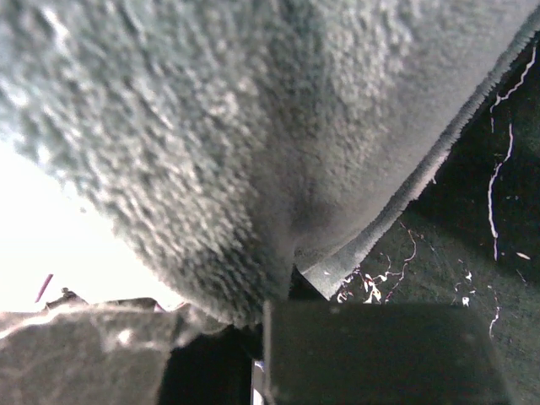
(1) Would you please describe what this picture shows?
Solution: A close-up from a gripper camera shows fuzzy grey fabric above a dark surface with pale, vein-like streaks, with a bright white area at the left.
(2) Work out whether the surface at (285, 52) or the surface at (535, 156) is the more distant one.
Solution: surface at (535, 156)
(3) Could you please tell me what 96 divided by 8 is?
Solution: It is 12
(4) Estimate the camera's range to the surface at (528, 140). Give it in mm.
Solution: 120
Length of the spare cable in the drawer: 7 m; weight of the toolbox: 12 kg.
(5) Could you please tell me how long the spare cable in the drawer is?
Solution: The spare cable in the drawer is 7 m long.
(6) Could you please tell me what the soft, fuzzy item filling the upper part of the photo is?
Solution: A piece of plush fabric
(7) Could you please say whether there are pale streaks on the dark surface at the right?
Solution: Yes, the dark surface has pale streaks running across it.
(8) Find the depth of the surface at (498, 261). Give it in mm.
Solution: 142
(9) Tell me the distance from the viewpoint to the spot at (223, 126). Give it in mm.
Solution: 60
